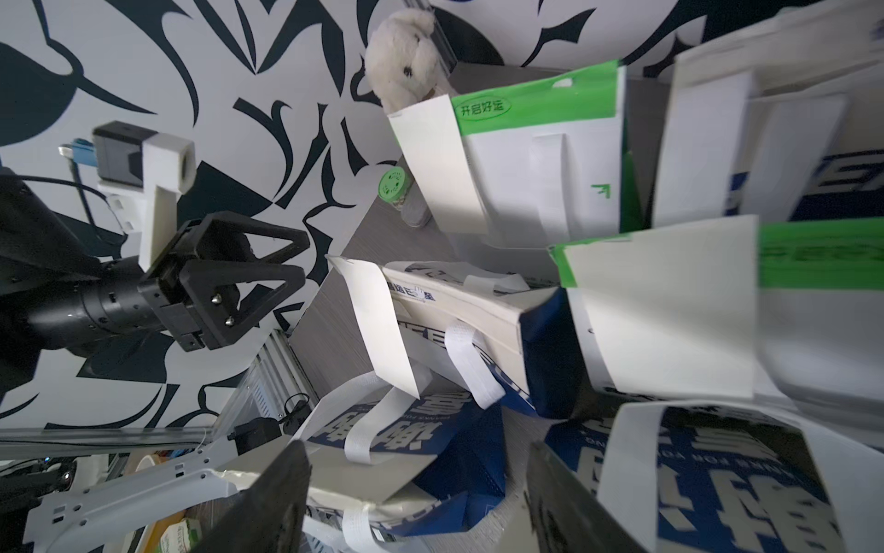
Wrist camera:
Robot self-check: advance 14 inches in gripper direction; still short of the green-and-white bag at pixel (x=520, y=162)? Answer in JSON.
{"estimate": false}
What two moves in the plane normal to the approach direction would put the TCP in line with the green-and-white bag at pixel (x=520, y=162)? Report lengths in inches. Answer in JSON. Use signs: + is right and up.
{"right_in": 3.1, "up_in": 2.1}
